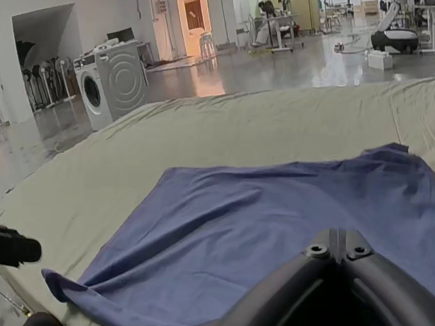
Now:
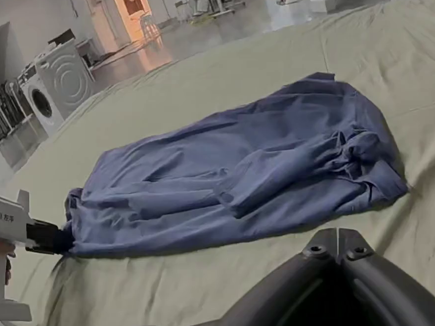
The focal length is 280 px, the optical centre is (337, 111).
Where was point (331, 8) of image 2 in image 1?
[388, 66]
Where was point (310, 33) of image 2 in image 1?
[380, 97]
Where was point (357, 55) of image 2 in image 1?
[426, 129]
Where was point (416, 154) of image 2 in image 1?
out of view
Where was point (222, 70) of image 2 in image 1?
[294, 116]
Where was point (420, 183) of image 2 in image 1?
out of view
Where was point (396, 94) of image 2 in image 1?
out of view
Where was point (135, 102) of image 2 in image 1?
[201, 124]
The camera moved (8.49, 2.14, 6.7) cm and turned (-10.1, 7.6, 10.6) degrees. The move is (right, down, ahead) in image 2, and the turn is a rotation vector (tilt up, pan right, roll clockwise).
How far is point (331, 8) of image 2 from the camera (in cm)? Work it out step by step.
In image 1: (388, 66)
Lens distortion: too large to triangulate
Estimated depth ≈ 319.8 cm
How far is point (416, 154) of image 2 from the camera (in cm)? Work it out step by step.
In image 1: out of view, so can't triangulate
Estimated depth ≈ 35.9 cm
